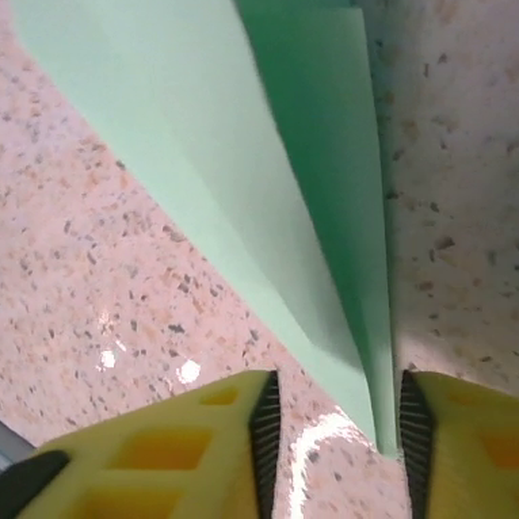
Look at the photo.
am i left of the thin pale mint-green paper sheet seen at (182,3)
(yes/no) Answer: No
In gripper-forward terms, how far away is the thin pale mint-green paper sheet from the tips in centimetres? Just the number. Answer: 3
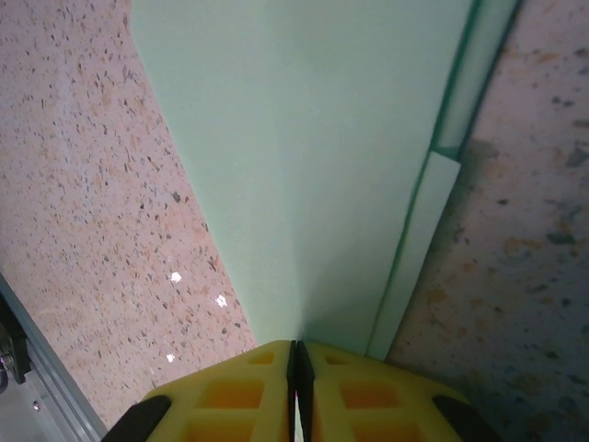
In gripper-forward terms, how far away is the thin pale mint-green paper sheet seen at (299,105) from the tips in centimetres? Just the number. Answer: 1
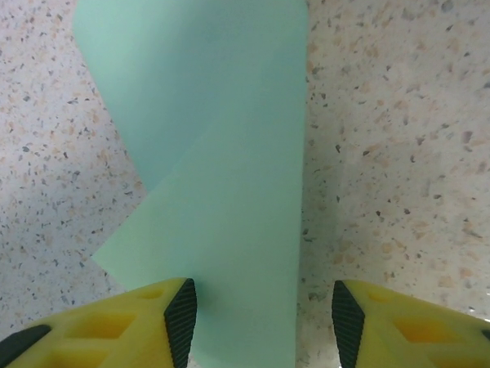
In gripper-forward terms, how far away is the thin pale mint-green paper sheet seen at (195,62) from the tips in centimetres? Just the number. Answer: 7
